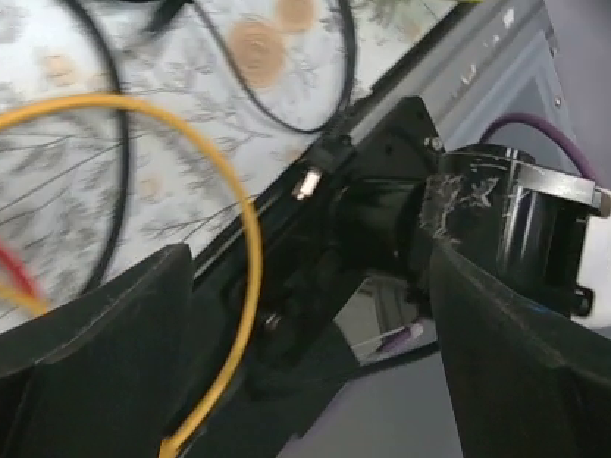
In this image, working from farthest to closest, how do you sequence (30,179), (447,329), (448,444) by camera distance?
(448,444)
(30,179)
(447,329)

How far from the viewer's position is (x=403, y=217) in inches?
12.18

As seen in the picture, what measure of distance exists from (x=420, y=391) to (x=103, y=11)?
13.41 inches

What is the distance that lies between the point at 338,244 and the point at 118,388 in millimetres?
254

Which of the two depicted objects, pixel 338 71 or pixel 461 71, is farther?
pixel 461 71

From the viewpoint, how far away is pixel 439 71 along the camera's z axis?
42.3 centimetres

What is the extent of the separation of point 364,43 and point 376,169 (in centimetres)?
8.3

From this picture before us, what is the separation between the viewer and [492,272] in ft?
0.815

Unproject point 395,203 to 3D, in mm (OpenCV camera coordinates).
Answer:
(50, -14, 318)

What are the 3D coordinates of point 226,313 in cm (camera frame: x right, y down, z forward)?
(-4.3, 4.6, 31.9)

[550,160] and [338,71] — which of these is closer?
[338,71]

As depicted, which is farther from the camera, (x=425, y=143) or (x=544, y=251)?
(x=425, y=143)

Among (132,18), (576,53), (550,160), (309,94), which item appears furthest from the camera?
(550,160)

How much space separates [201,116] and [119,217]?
6.8 centimetres

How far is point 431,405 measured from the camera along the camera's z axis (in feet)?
1.486

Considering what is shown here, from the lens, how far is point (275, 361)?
13.32 inches

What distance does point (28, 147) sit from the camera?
246 mm

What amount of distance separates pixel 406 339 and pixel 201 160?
210 millimetres

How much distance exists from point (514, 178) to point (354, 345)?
180 millimetres

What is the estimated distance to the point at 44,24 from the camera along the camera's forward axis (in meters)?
0.244

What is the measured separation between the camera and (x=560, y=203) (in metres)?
0.256

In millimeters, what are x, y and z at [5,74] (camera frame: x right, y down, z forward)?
(-125, -64, 236)

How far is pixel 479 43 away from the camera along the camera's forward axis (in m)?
0.452
